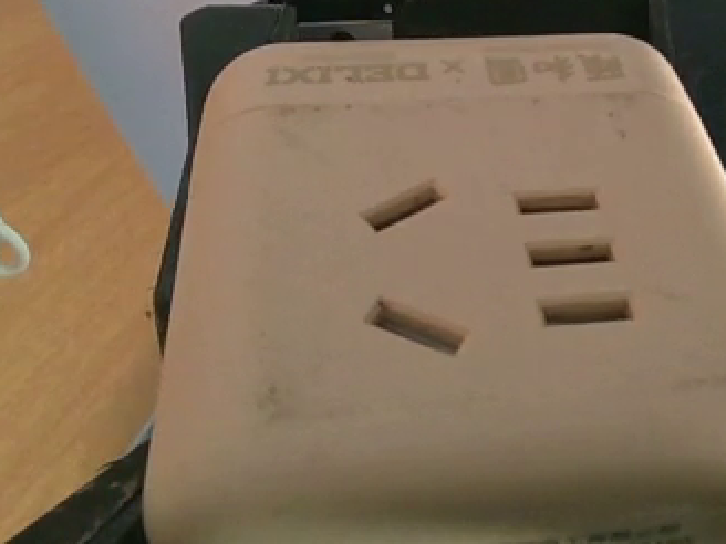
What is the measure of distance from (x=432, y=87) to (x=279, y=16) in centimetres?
7.4

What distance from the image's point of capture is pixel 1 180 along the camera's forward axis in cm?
59.8

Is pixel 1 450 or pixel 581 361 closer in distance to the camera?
pixel 581 361

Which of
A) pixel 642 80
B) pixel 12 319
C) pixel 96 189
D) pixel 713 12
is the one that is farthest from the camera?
pixel 96 189

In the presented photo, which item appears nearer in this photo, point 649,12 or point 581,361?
point 581,361

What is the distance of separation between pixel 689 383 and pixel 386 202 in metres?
0.032

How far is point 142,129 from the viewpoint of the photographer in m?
0.798

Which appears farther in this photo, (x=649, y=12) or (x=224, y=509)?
(x=649, y=12)

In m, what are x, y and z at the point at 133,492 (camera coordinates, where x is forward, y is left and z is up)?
(0.084, 0.020, -0.019)

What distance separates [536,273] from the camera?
0.076m

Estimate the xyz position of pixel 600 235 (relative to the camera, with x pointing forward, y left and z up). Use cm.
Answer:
(7.9, -2.2, 0.3)

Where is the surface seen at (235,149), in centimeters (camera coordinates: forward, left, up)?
(8.8, 1.2, 1.2)

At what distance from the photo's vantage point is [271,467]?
0.222 ft

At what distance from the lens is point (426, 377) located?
0.234 ft

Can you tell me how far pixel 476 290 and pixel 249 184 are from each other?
0.080 feet

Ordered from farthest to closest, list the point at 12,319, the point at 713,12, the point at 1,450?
the point at 12,319, the point at 1,450, the point at 713,12

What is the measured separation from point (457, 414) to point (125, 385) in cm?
59.3

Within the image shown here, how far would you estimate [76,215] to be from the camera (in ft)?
2.144

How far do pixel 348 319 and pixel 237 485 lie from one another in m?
0.016

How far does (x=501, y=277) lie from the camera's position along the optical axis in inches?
3.00

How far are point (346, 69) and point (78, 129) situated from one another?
644 millimetres

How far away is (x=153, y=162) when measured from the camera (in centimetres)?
81.0

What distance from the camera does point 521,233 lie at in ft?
0.259
